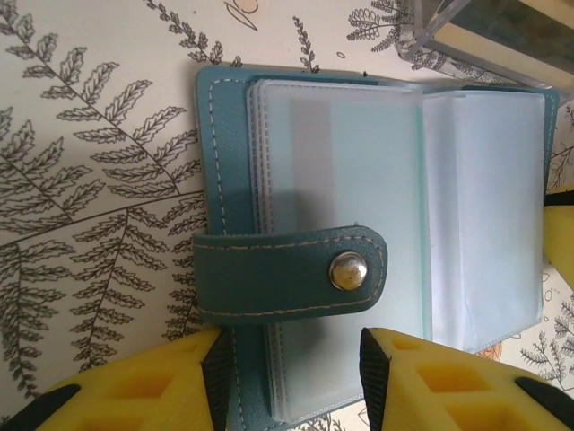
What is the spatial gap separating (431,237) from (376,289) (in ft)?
0.142

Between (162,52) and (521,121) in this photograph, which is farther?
(521,121)

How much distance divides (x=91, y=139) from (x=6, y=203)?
0.022 metres

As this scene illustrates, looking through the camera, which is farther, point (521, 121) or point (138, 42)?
point (521, 121)

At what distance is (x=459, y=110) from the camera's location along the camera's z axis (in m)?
0.120

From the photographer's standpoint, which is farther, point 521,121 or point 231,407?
point 521,121

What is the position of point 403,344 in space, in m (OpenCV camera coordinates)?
(0.025, 0.029, 0.078)

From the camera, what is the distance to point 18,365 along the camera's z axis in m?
0.076

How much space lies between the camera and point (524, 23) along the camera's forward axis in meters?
0.122

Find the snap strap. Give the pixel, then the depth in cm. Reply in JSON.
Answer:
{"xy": [287, 274], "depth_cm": 8.0}

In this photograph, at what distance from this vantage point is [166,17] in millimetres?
87

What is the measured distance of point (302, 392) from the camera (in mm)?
101

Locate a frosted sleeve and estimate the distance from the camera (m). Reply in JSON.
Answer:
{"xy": [341, 180], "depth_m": 0.099}

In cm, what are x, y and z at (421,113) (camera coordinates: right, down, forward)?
(4.3, -3.3, 11.3)

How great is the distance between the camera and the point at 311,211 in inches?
3.79

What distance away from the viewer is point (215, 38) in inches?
3.64

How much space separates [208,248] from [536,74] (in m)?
0.152

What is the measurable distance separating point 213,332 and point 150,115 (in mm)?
56

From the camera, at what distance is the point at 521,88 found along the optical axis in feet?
0.466
